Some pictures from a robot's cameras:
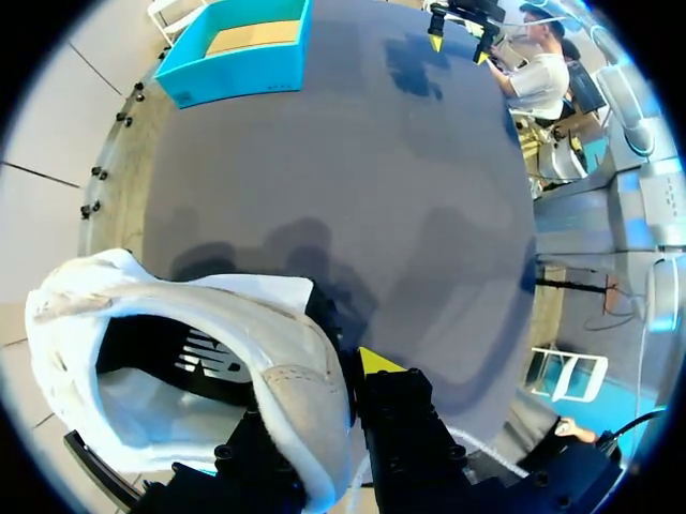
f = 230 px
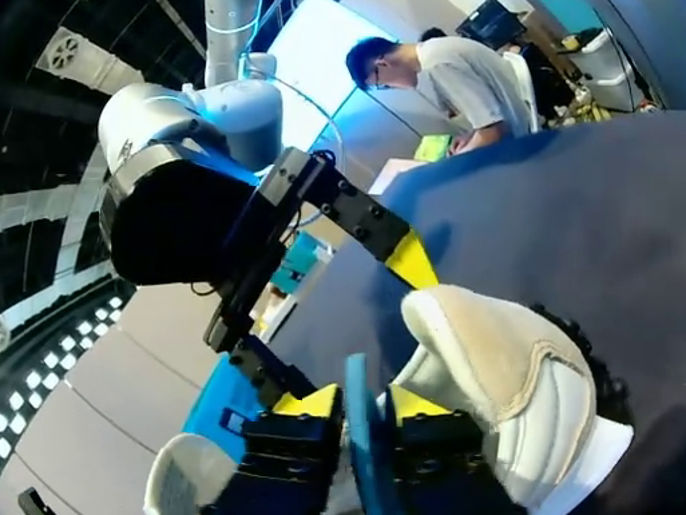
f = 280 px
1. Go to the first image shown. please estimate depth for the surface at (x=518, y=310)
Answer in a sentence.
Judging by eye, the surface at (x=518, y=310) is 45.5 cm from the camera.
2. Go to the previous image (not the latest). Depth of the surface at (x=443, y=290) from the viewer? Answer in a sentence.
Relative to the camera, the surface at (x=443, y=290) sits at a depth of 42.3 cm.
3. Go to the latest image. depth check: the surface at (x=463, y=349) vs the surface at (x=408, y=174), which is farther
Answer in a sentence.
Of the surface at (x=463, y=349) and the surface at (x=408, y=174), the one sitting further away is the surface at (x=408, y=174).
